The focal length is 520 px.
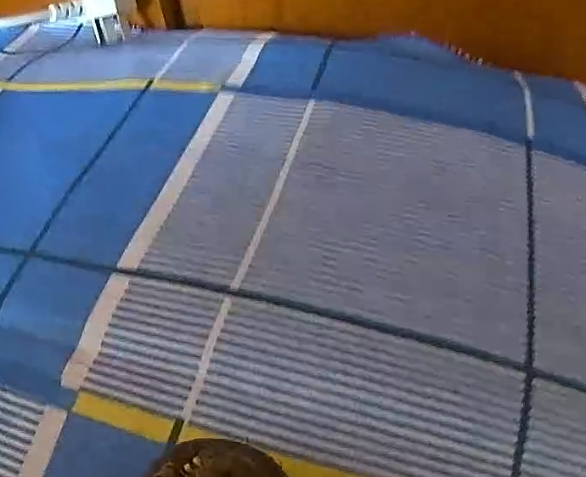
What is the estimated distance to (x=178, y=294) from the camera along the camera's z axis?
16.3 centimetres

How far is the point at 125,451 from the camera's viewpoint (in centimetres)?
12.9

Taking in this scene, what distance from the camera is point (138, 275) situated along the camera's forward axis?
0.169m

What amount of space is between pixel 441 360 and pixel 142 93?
18.1 cm

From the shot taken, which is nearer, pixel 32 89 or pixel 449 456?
pixel 449 456

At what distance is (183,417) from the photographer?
0.136m

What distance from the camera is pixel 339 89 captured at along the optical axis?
23.2cm

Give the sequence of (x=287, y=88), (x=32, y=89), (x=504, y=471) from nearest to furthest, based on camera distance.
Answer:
(x=504, y=471) → (x=287, y=88) → (x=32, y=89)

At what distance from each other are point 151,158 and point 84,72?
0.320ft

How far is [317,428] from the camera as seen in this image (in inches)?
5.26

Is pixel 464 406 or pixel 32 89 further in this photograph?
pixel 32 89

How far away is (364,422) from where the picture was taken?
0.442ft

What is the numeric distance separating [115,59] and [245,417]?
0.715ft

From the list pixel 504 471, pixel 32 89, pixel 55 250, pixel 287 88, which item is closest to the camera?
pixel 504 471

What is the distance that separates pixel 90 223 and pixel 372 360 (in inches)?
4.44

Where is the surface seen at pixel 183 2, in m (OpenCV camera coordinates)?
(-0.061, -0.154, 0.304)

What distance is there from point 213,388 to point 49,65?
0.754 ft

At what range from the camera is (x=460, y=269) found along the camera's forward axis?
167mm

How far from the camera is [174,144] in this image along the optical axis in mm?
213

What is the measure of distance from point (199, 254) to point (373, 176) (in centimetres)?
7.1

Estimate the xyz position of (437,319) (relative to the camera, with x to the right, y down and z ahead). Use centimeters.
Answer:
(4.5, 2.3, 15.5)

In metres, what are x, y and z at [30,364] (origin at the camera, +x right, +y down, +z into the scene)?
(-0.083, 0.037, 0.147)
